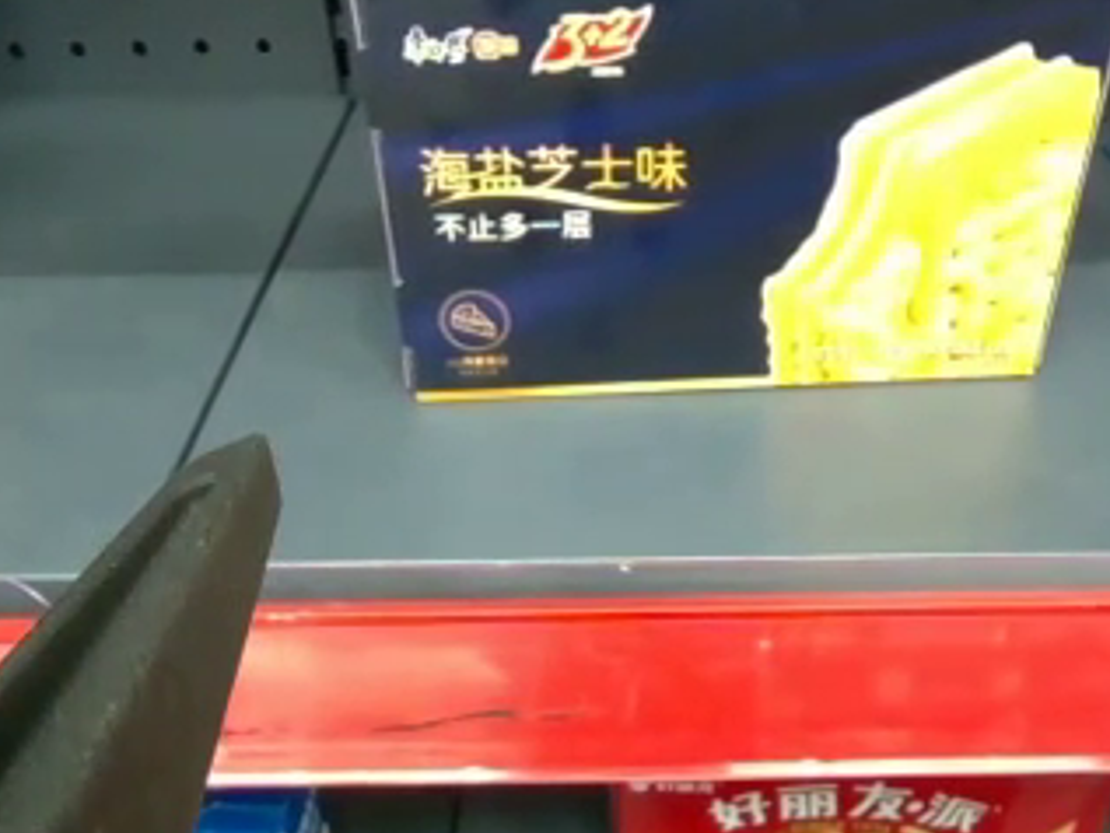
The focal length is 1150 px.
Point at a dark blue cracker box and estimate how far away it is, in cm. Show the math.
Pixel: (737, 117)
Edge pixels: (378, 163), (1092, 137)
Apparent span = √((1092 - 378)² + (163 - 137)²) = 714 px
Physical span ≈ 15.6 cm
Depth = focal length · physical span / apparent span = 1150 · 15.6 / 714 = 25.1 cm
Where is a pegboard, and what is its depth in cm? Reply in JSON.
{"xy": [61, 19], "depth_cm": 43.7}
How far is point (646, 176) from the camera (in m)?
0.25
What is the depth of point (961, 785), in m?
0.56
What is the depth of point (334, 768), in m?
0.25
